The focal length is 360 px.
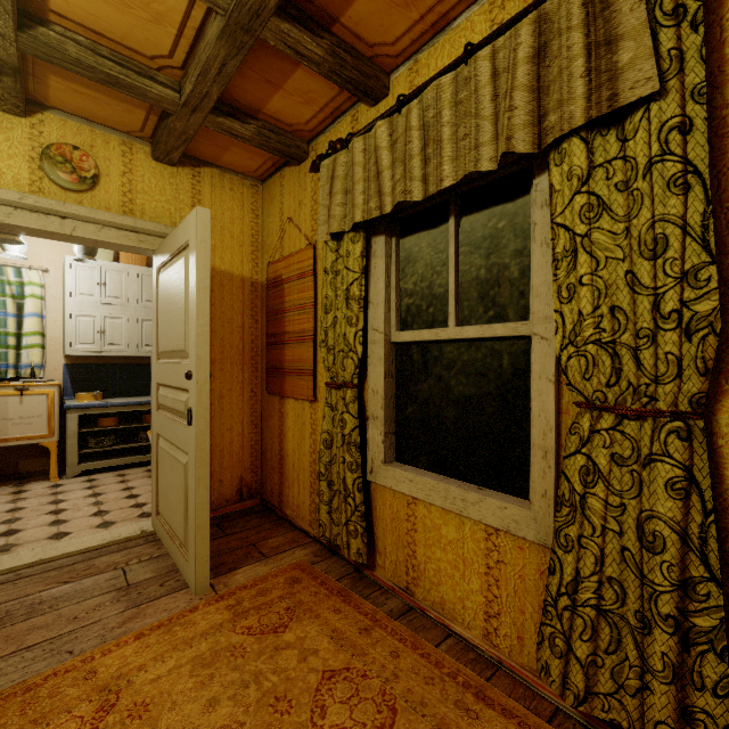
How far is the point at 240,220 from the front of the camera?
3.17 m

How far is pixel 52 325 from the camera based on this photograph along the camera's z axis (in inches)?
172

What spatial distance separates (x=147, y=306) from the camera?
15.0 ft

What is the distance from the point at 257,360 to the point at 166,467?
1.17 meters

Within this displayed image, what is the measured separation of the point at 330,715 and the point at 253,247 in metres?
3.14

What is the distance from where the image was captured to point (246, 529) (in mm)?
2816

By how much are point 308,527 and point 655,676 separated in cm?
210

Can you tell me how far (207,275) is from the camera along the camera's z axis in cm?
199

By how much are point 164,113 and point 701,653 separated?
359cm

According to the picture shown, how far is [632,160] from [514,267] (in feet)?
1.84

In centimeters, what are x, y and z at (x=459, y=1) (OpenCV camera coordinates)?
(43, -164, 165)

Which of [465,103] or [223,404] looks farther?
[223,404]

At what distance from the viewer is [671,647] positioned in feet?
3.35

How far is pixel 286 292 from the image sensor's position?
290 centimetres

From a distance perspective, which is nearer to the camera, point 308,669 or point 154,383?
point 308,669

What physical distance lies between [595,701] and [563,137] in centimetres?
188

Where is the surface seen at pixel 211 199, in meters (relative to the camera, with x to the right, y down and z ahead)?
(-1.27, -1.36, 3.01)

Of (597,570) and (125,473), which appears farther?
(125,473)

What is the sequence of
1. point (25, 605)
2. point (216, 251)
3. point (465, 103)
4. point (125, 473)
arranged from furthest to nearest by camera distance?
1. point (125, 473)
2. point (216, 251)
3. point (25, 605)
4. point (465, 103)

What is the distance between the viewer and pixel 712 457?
1.06 m

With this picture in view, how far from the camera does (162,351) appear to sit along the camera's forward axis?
2.54m

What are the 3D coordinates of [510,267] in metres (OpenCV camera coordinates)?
(0.65, -0.43, 1.62)

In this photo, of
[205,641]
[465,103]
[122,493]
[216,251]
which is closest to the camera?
[465,103]
